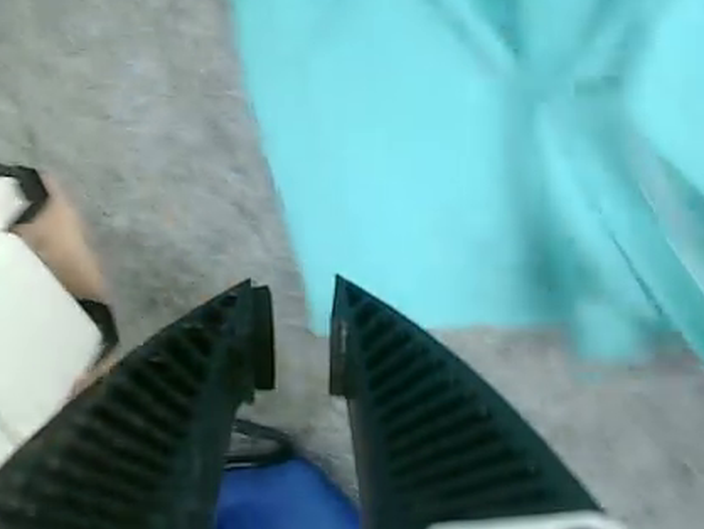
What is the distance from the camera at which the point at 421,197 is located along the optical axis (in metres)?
0.204

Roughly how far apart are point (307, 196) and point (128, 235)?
0.057 meters

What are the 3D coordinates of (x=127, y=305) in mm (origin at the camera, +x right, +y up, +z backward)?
(-71, -13, -239)

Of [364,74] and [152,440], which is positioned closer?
[152,440]

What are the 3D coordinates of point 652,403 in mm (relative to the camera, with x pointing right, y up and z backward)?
(89, -41, -236)

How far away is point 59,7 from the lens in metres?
0.185

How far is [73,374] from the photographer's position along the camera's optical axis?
0.697ft

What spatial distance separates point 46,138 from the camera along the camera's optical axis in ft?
0.682

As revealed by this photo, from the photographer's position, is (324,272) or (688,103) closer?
(688,103)

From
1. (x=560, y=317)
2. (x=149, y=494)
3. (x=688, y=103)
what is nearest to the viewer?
(x=149, y=494)

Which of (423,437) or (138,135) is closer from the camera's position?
(423,437)

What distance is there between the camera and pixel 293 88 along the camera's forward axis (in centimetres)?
18.9

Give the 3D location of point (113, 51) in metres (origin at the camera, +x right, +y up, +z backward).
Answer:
(-0.061, 0.055, -0.191)

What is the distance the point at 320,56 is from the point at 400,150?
32mm

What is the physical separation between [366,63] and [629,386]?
126mm

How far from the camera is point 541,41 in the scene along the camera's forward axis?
0.571 ft

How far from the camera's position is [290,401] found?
0.255 metres

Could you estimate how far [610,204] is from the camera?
0.604 feet

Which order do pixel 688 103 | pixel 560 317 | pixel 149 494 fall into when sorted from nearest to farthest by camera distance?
1. pixel 149 494
2. pixel 688 103
3. pixel 560 317

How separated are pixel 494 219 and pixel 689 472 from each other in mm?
112

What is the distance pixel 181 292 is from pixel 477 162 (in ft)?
0.325

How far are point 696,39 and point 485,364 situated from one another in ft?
0.362

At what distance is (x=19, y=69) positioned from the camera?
197mm
